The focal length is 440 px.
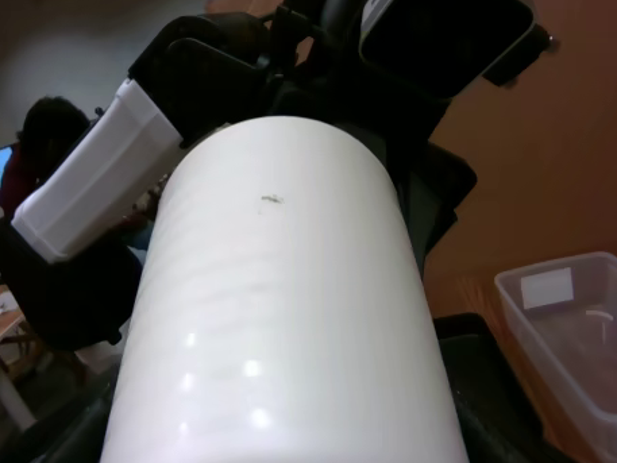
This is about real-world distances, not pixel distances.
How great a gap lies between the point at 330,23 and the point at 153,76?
0.108 meters

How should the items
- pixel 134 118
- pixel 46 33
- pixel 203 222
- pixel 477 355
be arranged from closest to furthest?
1. pixel 203 222
2. pixel 134 118
3. pixel 477 355
4. pixel 46 33

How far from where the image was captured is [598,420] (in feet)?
1.601

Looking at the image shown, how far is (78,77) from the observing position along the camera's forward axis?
3715 mm

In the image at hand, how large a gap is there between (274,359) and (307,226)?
27 millimetres

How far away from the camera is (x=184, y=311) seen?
0.231 ft

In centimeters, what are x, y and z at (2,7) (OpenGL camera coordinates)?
(-256.6, 187.8, -345.4)

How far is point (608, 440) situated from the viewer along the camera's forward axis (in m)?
0.501

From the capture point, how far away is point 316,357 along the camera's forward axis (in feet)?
0.204

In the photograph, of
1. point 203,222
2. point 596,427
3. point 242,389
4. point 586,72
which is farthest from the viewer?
point 586,72

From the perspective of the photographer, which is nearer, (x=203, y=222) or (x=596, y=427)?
(x=203, y=222)

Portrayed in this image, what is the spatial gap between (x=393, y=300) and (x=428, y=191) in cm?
9.9

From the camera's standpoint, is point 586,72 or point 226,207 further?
point 586,72

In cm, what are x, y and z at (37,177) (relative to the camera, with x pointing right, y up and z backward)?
(-126.1, 25.1, -194.2)

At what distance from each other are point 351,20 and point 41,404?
9.687ft

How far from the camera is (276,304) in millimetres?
68

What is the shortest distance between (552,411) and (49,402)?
269.8 centimetres

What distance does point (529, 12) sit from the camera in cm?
13.9

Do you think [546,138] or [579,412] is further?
[546,138]

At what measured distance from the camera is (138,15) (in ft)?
11.782

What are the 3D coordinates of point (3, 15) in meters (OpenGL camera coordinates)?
(-2.568, 1.819, -3.474)

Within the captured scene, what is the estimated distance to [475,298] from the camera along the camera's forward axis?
0.879m

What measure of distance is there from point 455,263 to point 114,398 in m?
0.962
